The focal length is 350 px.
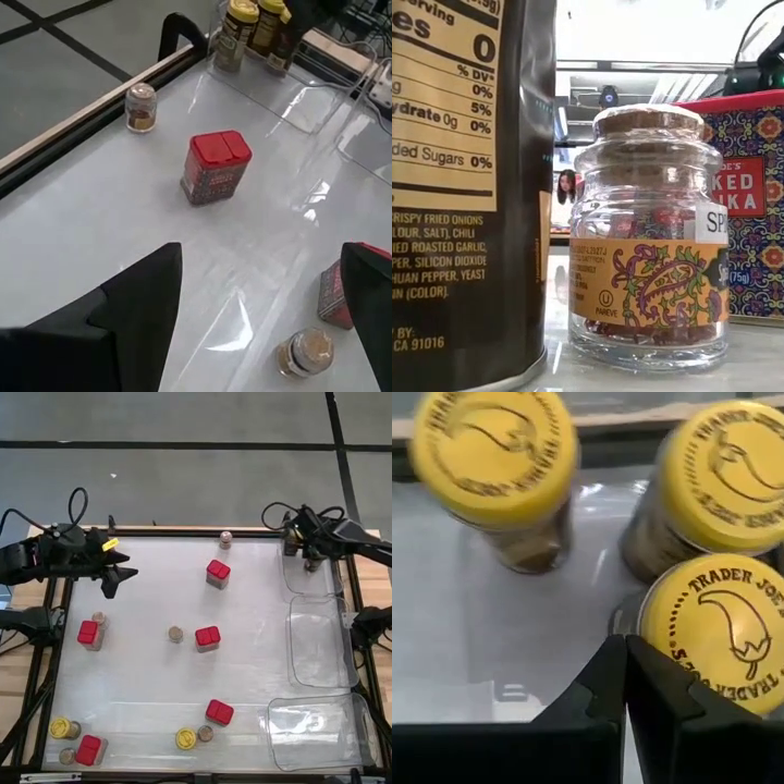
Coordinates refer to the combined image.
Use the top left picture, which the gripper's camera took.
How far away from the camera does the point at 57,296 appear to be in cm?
36.0

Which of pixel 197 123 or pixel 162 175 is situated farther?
pixel 197 123

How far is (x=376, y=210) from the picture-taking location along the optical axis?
19.64 inches

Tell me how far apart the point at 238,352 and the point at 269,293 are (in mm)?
76

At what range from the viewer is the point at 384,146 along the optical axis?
586 mm

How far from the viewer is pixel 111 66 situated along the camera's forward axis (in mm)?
1926

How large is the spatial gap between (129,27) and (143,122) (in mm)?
1951

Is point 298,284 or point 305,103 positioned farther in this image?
point 305,103

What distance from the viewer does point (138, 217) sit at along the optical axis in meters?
0.427

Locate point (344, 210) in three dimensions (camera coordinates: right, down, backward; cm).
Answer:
(21.4, 2.1, -48.8)

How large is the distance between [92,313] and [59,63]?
2.037 metres

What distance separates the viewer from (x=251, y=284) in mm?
401

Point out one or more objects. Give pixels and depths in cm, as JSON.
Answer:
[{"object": "red tin", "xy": [216, 167], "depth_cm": 39.2}]

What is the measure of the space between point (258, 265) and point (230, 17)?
0.406 meters

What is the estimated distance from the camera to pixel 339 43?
2.458ft

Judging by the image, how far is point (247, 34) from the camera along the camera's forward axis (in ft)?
1.882

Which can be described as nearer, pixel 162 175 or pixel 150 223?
pixel 150 223

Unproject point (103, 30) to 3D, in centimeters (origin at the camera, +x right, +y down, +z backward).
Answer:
(-53.2, -95.3, -210.2)
